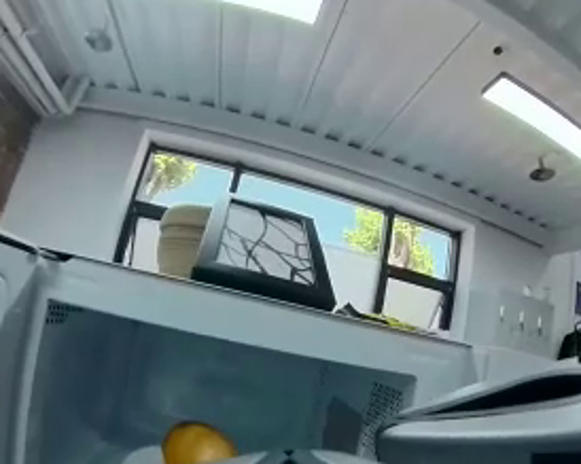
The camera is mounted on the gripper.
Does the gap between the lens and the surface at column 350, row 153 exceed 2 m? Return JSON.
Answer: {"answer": true}
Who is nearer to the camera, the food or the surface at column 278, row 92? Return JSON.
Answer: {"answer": "food"}
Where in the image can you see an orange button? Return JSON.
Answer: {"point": null}
